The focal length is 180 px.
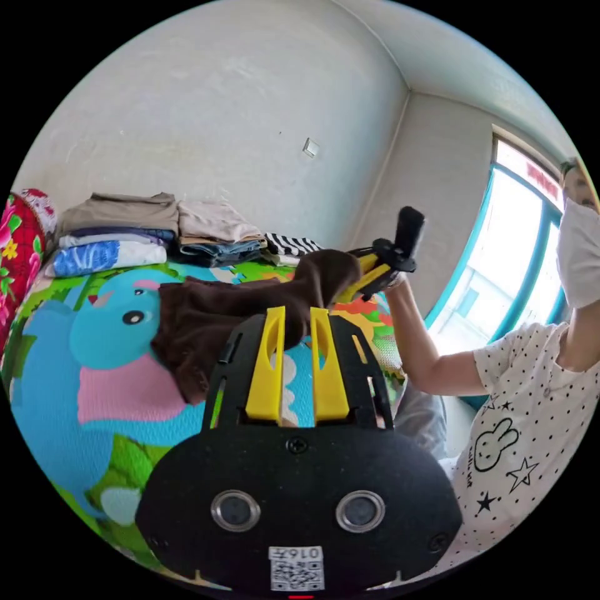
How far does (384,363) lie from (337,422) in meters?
0.484

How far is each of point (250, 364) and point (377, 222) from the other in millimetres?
2510

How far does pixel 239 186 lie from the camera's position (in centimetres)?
94.3

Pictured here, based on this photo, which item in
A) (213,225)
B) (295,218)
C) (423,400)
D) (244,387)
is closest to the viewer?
(244,387)

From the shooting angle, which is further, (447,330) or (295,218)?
(447,330)

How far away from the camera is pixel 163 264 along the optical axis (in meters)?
0.547

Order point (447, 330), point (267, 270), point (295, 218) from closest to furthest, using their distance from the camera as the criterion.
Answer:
point (267, 270)
point (295, 218)
point (447, 330)

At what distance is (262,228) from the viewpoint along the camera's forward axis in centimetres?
126.1

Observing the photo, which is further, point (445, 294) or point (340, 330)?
point (445, 294)

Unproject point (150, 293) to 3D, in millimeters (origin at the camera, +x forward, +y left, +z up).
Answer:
(395, 436, 34)

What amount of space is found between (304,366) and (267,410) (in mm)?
311

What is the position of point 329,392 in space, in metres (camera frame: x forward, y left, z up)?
(0.068, -0.012, -0.036)

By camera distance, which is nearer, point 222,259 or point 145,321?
point 145,321

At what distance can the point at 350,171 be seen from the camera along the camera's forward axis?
1.494m

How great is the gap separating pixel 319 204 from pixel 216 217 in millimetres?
1093

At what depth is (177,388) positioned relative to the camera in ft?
0.755

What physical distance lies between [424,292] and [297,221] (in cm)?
167.5

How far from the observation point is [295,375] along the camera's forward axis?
33.2 cm

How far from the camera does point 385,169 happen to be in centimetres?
179.7

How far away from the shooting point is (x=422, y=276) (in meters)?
1.818

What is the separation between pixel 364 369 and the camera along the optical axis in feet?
0.250

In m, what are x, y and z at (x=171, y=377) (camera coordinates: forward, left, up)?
(0.240, 0.226, -0.125)

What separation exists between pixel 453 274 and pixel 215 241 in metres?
2.303
